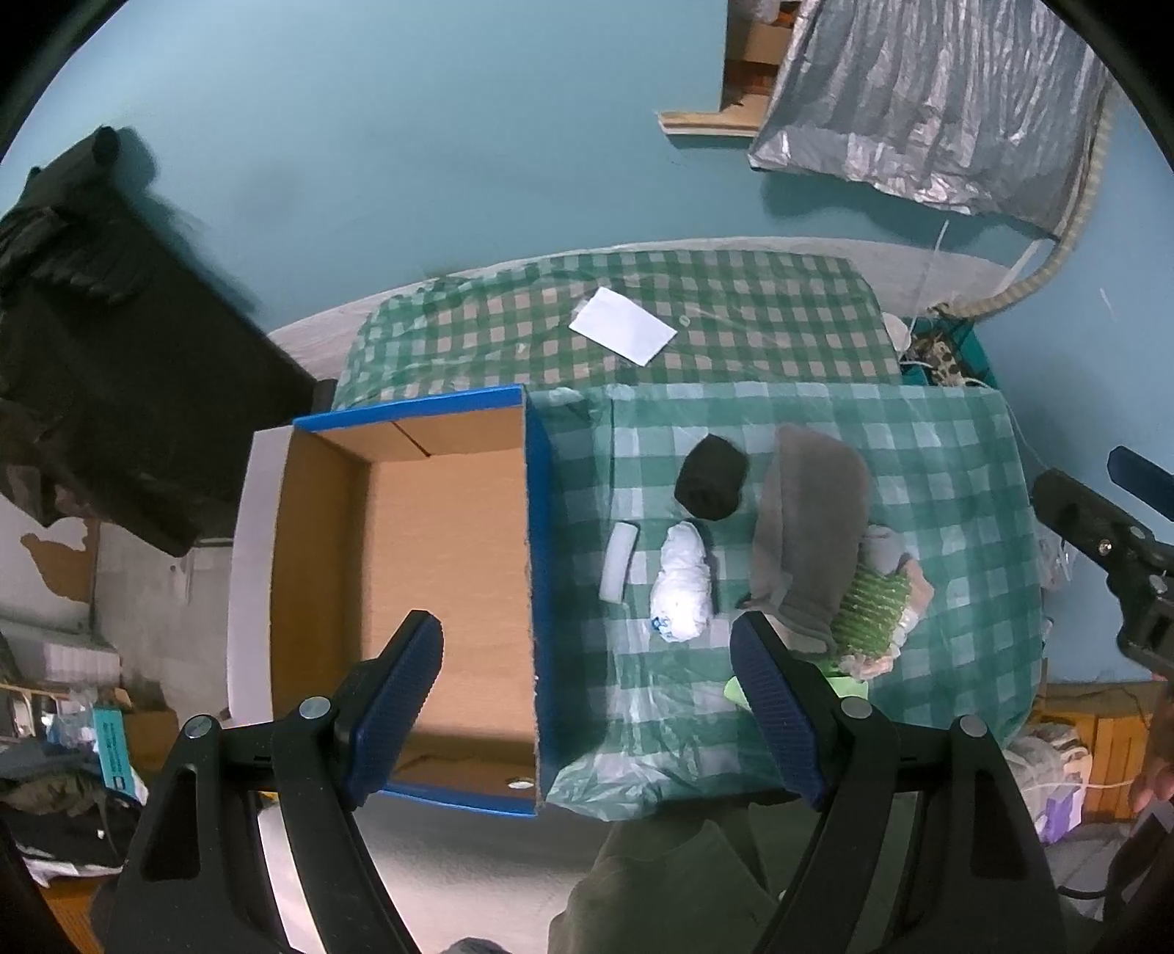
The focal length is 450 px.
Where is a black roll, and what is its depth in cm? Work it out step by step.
Pixel: (710, 475)
Endpoints: (699, 519), (725, 439)
Apparent size = sqrt((725 - 699)^2 + (519 - 439)^2) = 84 px
Physical size: about 7.2 cm
Distance from the camera = focal length * physical size / apparent size = 450 * 7.2 / 84 = 38.6 cm
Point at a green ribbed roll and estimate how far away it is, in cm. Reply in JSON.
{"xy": [874, 610], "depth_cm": 30.4}
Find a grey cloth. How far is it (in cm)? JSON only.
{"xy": [811, 536], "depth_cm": 34.0}
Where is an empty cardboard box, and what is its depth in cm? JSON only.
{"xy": [441, 558], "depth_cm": 40.7}
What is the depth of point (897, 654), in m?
0.295
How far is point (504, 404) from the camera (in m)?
0.345
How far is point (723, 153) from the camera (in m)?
0.614
